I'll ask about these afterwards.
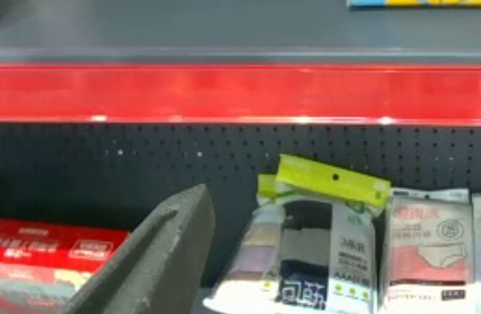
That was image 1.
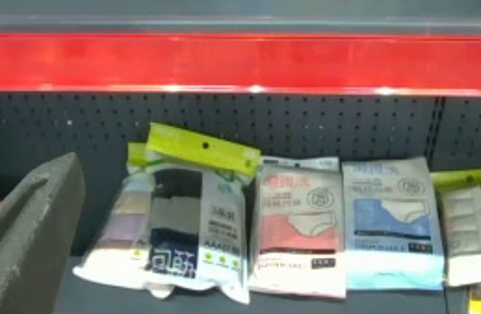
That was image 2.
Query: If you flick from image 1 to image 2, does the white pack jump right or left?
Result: Left
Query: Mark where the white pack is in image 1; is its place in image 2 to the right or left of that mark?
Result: Left
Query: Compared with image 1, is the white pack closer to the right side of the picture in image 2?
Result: No
